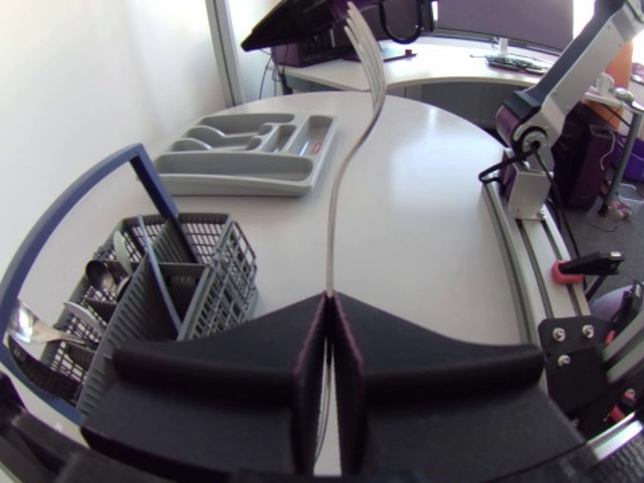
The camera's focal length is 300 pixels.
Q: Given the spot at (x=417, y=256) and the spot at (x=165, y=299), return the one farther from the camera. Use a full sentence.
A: In terms of distance to the camera, between the spot at (x=417, y=256) and the spot at (x=165, y=299) the larger belongs to the spot at (x=417, y=256).
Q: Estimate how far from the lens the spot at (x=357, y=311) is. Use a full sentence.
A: The photo places the spot at (x=357, y=311) at a depth of 7.6 centimeters.
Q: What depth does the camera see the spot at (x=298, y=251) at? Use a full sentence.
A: The spot at (x=298, y=251) has a depth from the camera of 39.9 centimeters.
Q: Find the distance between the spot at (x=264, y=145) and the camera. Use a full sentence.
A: From the look of it, the spot at (x=264, y=145) is 54.9 centimeters from the camera.
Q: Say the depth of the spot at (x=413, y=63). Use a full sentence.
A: From where the picture was taken, the spot at (x=413, y=63) is about 114.5 centimeters away.
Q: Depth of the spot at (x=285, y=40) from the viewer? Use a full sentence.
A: Looking through the camera, the spot at (x=285, y=40) is about 24.3 centimeters away.
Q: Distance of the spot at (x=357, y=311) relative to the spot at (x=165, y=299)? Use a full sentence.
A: The actual distance between the spot at (x=165, y=299) and the spot at (x=357, y=311) is close to 22.2 centimeters.
